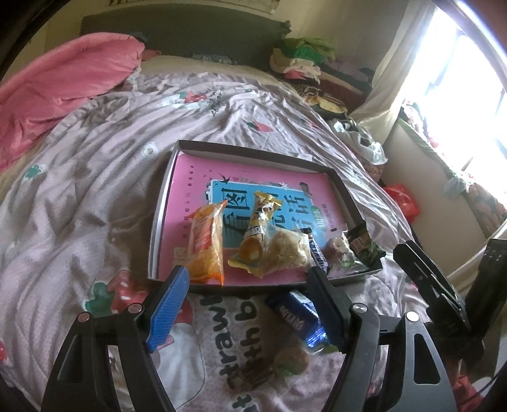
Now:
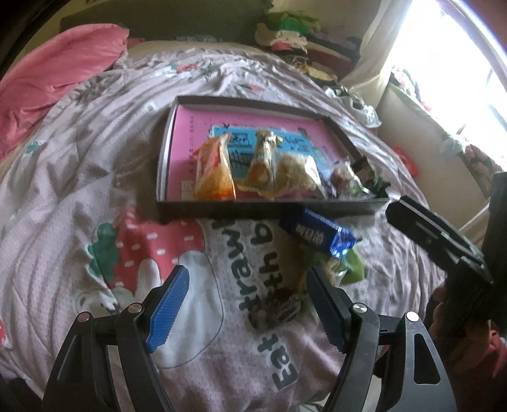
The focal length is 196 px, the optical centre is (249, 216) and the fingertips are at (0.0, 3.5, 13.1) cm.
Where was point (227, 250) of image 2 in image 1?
[213, 324]
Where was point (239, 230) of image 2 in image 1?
[225, 307]
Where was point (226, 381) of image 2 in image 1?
out of view
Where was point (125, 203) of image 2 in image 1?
[119, 268]
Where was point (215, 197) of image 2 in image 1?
[203, 281]
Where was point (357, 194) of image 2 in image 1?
[349, 267]
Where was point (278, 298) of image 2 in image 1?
[254, 369]
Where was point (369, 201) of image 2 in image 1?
[360, 274]
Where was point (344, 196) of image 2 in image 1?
[335, 270]
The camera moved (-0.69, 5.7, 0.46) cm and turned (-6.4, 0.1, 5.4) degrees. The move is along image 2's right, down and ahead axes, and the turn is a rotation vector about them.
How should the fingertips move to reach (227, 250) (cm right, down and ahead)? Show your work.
Match in image 1: (213, 324)
Lens distortion: too large to triangulate
Estimated depth ≈ 17.0 cm
Right of the camera = (x − centre x) × depth ÷ focal length = (227 − 249) × 17.0 ÷ 196 = -1.9 cm
Down from the camera = (y − centre y) × depth ÷ focal length = (250 − 216) × 17.0 ÷ 196 = 2.9 cm
From the fingertips = (right, down, depth) − fingertips = (-1.9, 2.9, 17.0) − (0.0, 3.5, 13.1) = (-1.9, -0.6, 3.9) cm
Would closing now pinch that exact spot? no
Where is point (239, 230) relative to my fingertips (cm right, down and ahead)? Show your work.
Match in image 1: (225, 307)
Lens distortion: too large to triangulate
Estimated depth ≈ 17.9 cm
Right of the camera = (x − centre x) × depth ÷ focal length = (239 − 249) × 17.9 ÷ 196 = -0.9 cm
Down from the camera = (y − centre y) × depth ÷ focal length = (230 − 216) × 17.9 ÷ 196 = 1.3 cm
From the fingertips = (right, down, depth) − fingertips = (-0.9, 1.3, 17.9) − (0.0, 3.5, 13.1) = (-0.9, -2.2, 4.8) cm
Would closing now pinch that exact spot? no
